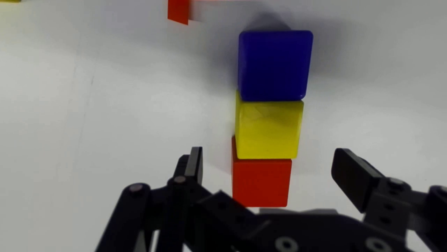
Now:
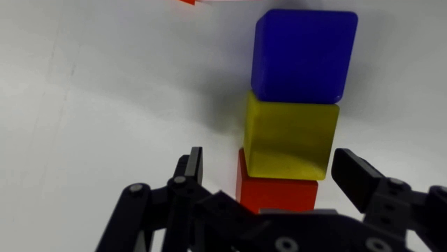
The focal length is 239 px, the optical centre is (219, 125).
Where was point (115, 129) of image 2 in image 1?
[130, 126]
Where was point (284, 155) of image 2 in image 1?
[265, 140]
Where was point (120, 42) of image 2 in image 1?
[129, 56]
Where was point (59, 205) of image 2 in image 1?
[88, 190]
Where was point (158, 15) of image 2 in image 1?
[158, 33]
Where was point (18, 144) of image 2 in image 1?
[51, 143]
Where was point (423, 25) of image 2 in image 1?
[374, 29]
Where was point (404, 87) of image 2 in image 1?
[362, 79]
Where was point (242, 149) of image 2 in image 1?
[234, 136]
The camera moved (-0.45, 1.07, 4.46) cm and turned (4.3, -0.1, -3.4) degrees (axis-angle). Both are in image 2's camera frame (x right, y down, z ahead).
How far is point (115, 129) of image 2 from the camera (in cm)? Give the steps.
In image 1: (130, 126)
Lens distortion: small
Without the rotation = (130, 126) rotated by (-4.3, 0.1, 3.4) degrees = (130, 139)
Shift in x = 130 - 115 = 15 px
Pixels from centre = 130 - 219 = -89 px
Depth = (focal length * move right - pixels from centre * move ahead) / shift = (239 * (-0.45) - (-89) * 4.46) / 15 = (-107.55 - (-396.94)) / 15 = 289.39 / 15 = 19.3 cm
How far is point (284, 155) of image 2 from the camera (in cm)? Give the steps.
In image 1: (265, 140)
Lens distortion: small
Without the rotation = (265, 140) rotated by (-4.3, 0.1, 3.4) degrees = (264, 161)
Shift in x = 264 - 284 = -20 px
Pixels from centre = 264 - 219 = 45 px
Depth = (focal length * move right - pixels from centre * move ahead) / shift = (239 * (-0.45) - 45 * 4.46) / (-20) = (-107.55 - 200.7) / (-20) = -308.25 / (-20) = 15.4 cm
